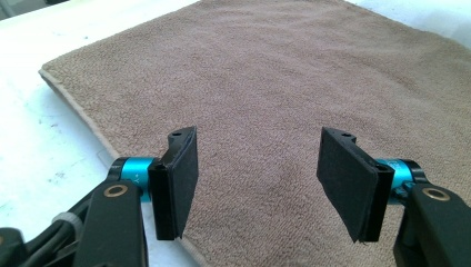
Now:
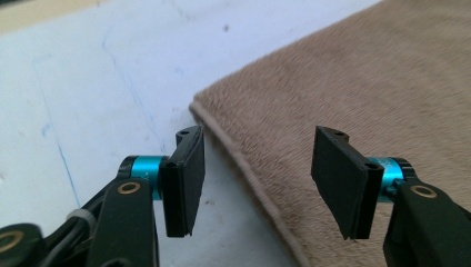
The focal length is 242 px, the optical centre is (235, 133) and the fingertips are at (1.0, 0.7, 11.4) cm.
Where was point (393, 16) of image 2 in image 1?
[189, 13]
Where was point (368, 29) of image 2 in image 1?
[168, 21]
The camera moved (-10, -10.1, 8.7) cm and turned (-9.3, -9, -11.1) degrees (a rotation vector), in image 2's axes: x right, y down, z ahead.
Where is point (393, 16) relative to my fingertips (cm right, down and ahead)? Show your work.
In image 1: (189, 13)
Lens distortion: small
Without the rotation = (189, 13) rotated by (9.3, 9, 11.1) degrees = (255, -43)
Disparity in x = 255 - 393 = -138 px
Pixels from centre = 255 - 235 = 20 px
Depth = (focal length · move right - pixels from centre · move ahead) / disparity = (242 · (-10) - 20 · 8.7) / (-138) = (-2420 - 174) / (-138) = -2594 / (-138) = 18.8 cm
Right of the camera ≈ 12.4 cm
Down from the camera ≈ -9.2 cm
Offset = (right, down, depth) - fingertips = (12.4, -9.2, 18.8) - (1.0, 0.7, 11.4) = (11.4, -9.9, 7.4) cm
Between the fingers? no
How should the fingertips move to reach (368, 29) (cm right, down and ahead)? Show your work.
In image 1: (168, 21)
Lens distortion: small
Without the rotation = (168, 21) rotated by (9.3, 9, 11.1) degrees = (231, -36)
Disparity in x = 231 - 368 = -137 px
Pixels from centre = 231 - 235 = -4 px
Depth = (focal length · move right - pixels from centre · move ahead) / disparity = (242 · (-10) - (-4) · 8.7) / (-137) = (-2420 - (-34.8)) / (-137) = -2385.2 / (-137) = 17.4 cm
Right of the camera = (x - centre x) · depth / focal length = (368 - 235) · 17.4 / 242 = 9.6 cm
Down from the camera = (y - centre y) · depth / focal length = (29 - 133) · 17.4 / 242 = -7.5 cm
Offset = (right, down, depth) - fingertips = (9.6, -7.5, 17.4) - (1.0, 0.7, 11.4) = (8.6, -8.2, 6.0) cm
Between the fingers? no
